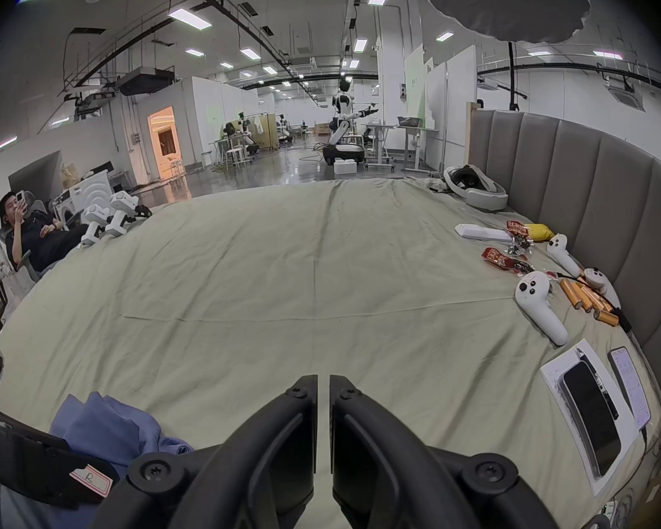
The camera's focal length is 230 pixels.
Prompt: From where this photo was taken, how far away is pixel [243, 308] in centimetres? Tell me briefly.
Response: Pixel [243, 308] sits about 31.8 centimeters away.

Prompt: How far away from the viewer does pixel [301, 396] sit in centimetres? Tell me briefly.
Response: Close to 8.1 centimeters.

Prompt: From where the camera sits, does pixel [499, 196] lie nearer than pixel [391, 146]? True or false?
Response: True.

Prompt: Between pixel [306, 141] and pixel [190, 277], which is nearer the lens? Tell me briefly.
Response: It's pixel [190, 277].

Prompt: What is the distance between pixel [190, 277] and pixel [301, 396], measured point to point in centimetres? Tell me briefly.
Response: About 39.9 centimeters, straight-line.

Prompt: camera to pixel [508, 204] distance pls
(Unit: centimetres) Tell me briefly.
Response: That's 64.1 centimeters.

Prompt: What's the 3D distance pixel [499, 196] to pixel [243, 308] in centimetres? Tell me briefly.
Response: It comes to 75.5 centimeters.

